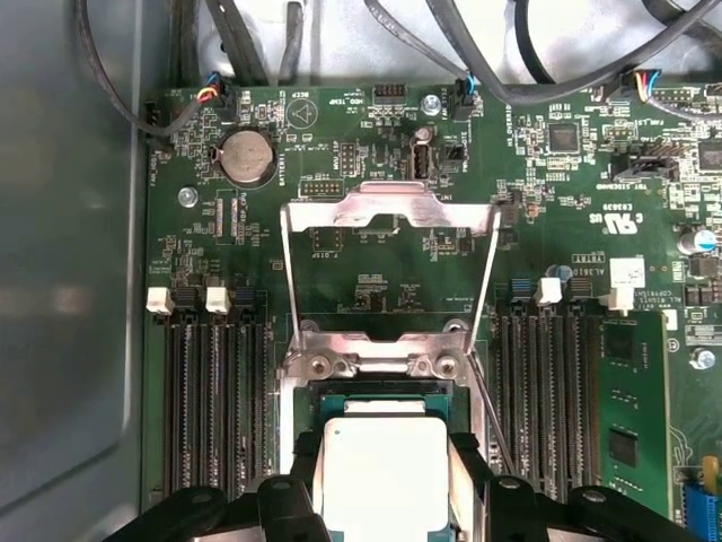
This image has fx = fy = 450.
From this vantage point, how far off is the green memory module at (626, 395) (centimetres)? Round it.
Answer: ~15cm
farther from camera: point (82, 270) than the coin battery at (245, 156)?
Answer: no
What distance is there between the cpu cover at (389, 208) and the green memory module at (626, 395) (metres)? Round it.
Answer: ~0.10m
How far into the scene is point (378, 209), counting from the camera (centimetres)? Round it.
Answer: ~12cm
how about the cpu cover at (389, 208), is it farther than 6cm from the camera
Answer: yes
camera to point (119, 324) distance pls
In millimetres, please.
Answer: ~158mm
